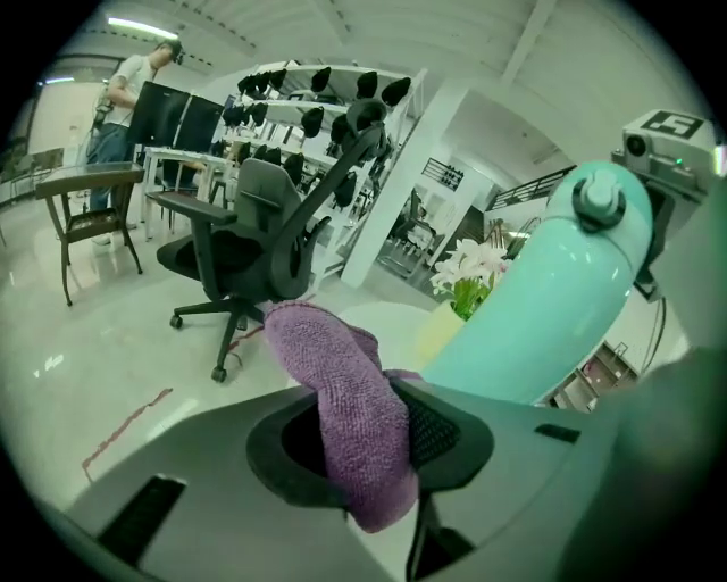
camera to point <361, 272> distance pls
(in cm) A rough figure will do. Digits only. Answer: 192
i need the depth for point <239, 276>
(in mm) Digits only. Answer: 488
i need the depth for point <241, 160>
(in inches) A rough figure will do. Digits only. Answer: 50
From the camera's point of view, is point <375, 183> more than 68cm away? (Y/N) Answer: Y.
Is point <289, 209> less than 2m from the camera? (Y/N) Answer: Y.
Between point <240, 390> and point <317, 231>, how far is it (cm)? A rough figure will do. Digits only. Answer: 76
